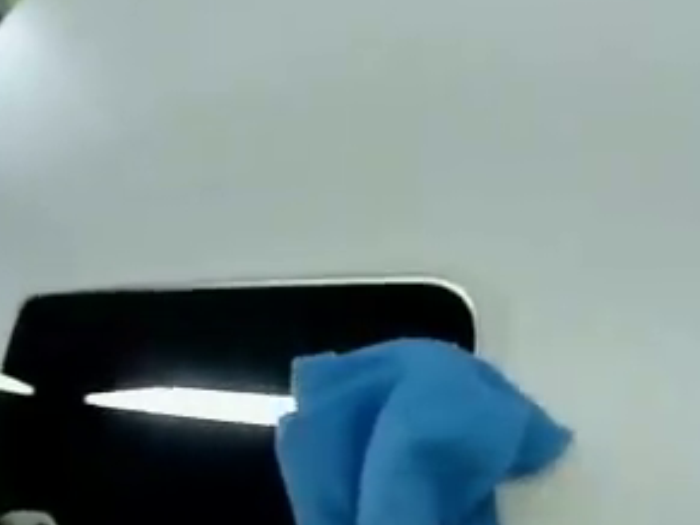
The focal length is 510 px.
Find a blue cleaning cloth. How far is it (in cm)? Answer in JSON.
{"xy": [402, 437], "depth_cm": 10.6}
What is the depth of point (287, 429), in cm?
13.0
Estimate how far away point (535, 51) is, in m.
0.179
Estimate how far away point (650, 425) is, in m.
0.124
